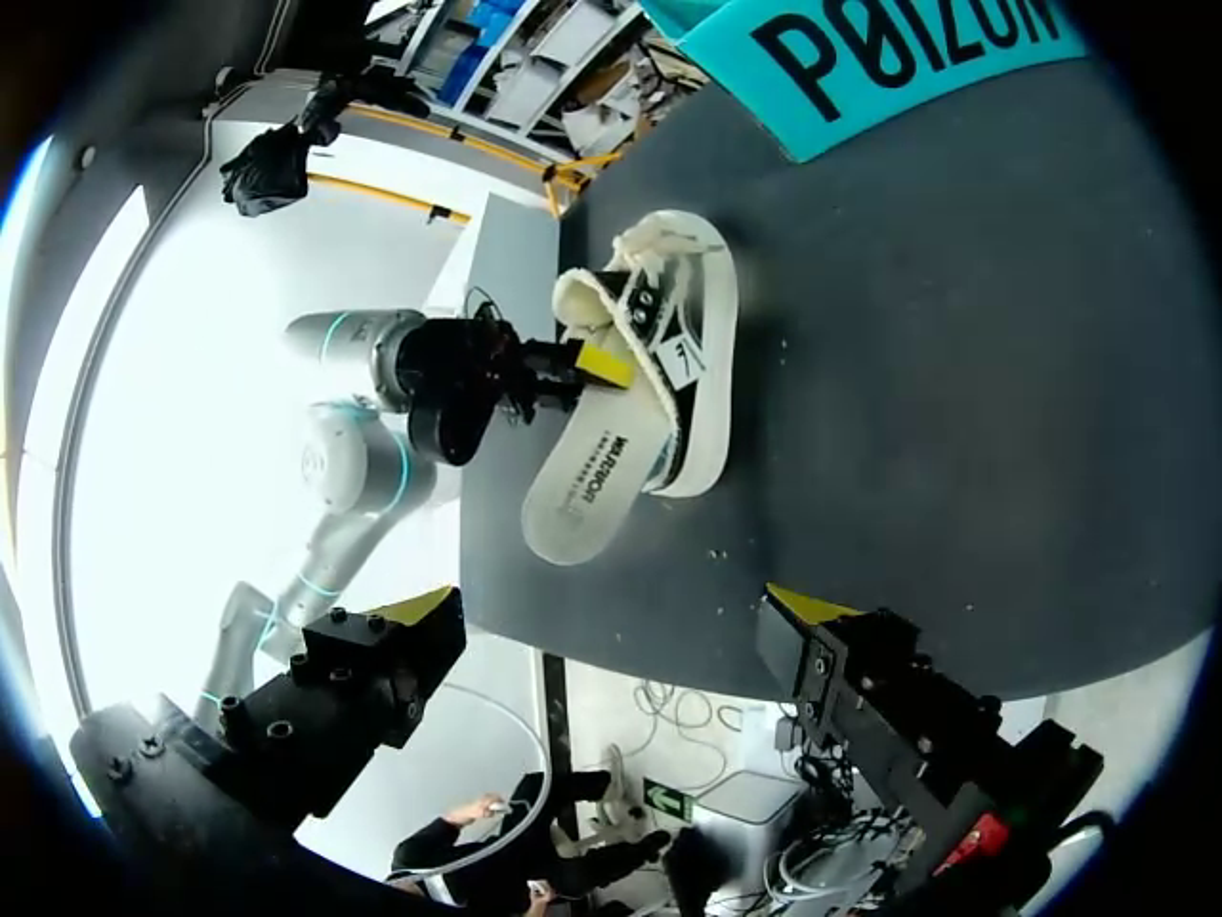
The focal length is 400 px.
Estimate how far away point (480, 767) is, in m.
1.363
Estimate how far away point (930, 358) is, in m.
0.177
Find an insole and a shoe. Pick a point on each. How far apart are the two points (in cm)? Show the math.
Insole: pixel (592, 478), depth ≈ 25.7 cm
Shoe: pixel (669, 285), depth ≈ 27.9 cm
Offset across the image ≈ 15.0 cm
Depth offset = 27.9 − 25.7 = 2.2 cm
Straight-line distance = √(offset across the image² + depth offset²) = √(15.0² + 2.2²) = 15.2 cm
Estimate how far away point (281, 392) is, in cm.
120.0
